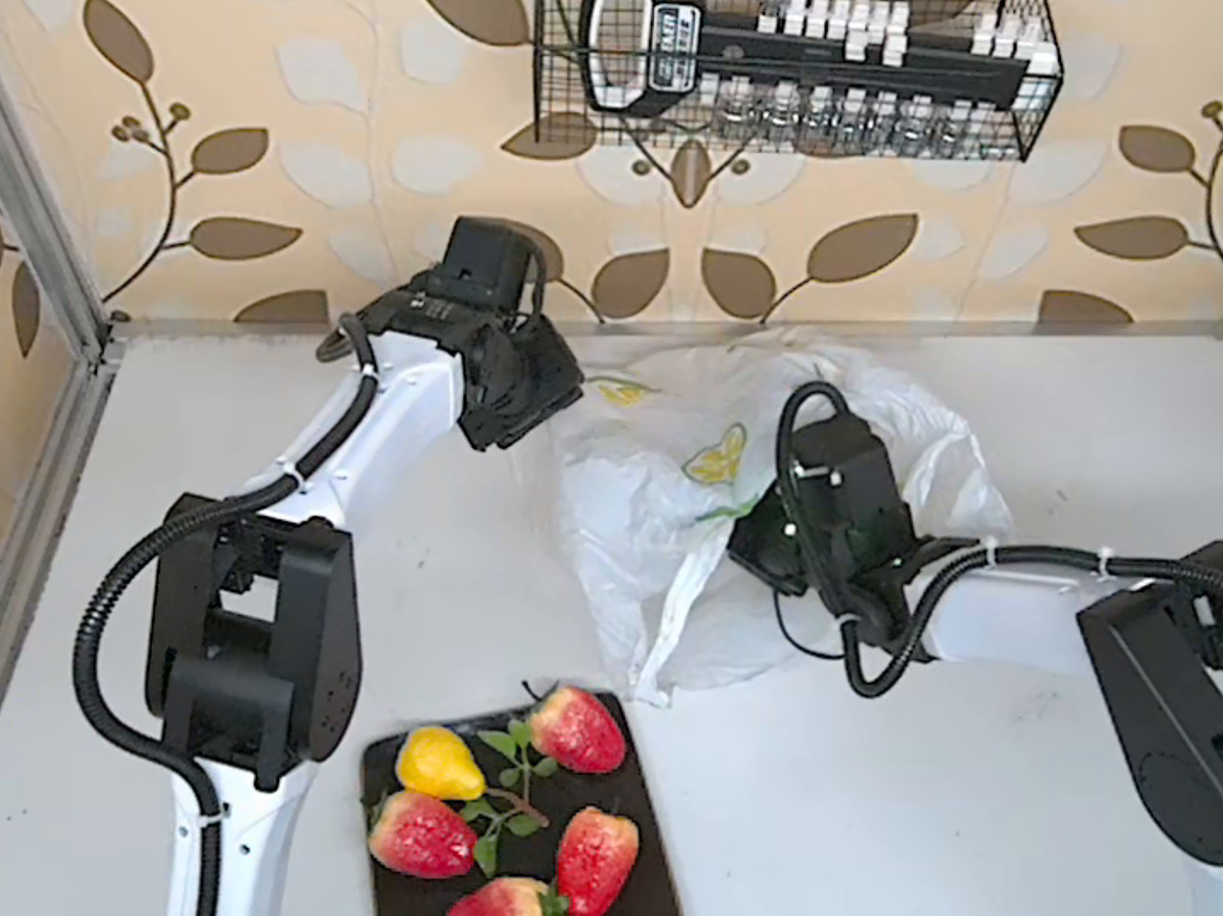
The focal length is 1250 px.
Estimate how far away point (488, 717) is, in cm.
96.0
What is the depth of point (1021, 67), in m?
0.846
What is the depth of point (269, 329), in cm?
124.5
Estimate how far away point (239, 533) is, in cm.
62.7
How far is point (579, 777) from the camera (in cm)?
91.7
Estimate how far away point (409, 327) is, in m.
0.765
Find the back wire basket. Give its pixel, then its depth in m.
(695, 36), 0.853 m
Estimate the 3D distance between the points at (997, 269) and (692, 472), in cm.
46.3
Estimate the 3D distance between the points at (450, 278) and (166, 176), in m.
0.443
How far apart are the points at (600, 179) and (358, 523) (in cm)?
57.0
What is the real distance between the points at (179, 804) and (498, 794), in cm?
30.2
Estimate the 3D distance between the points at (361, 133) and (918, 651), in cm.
66.2
